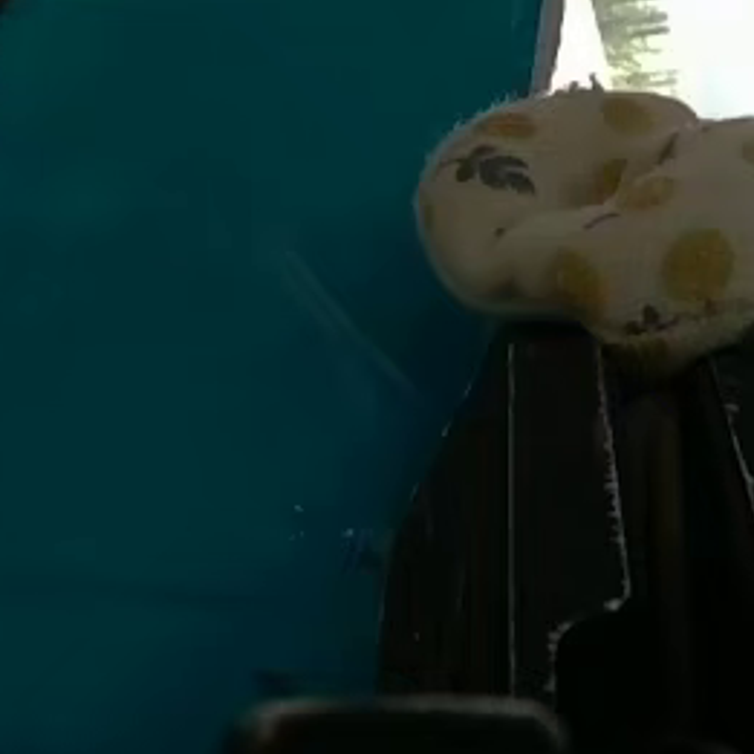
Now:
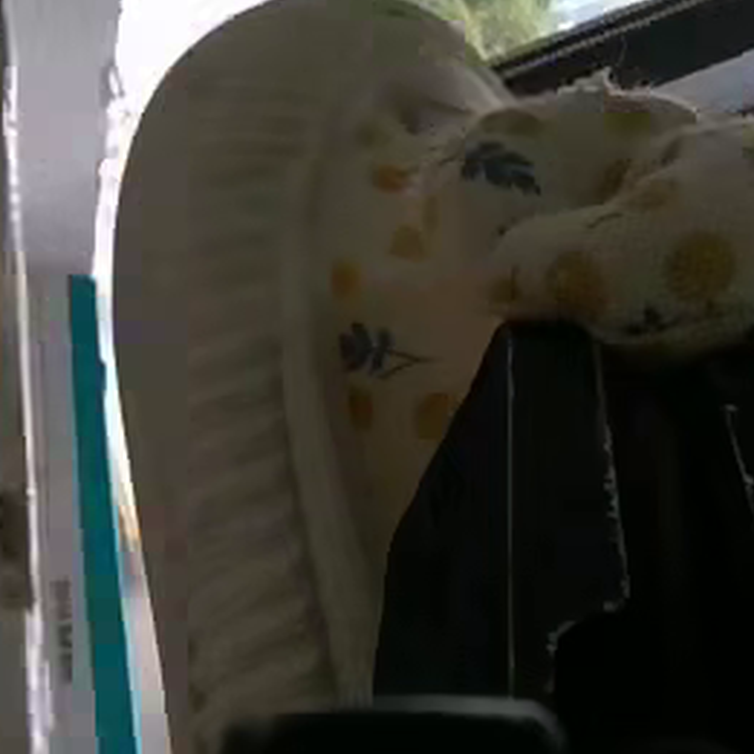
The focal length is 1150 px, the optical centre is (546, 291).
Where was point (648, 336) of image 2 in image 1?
moved
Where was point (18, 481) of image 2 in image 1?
out of view
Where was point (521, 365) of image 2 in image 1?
on the gripper
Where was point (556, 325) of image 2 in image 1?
on the gripper
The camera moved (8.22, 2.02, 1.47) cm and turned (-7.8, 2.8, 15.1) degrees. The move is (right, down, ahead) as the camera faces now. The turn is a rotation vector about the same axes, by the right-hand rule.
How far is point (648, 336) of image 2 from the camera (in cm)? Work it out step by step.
Match in image 1: it moved, so can't triangulate
Depth ≈ 8.2 cm
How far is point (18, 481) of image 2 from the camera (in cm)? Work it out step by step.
Match in image 1: out of view, so can't triangulate
Depth ≈ 18.7 cm
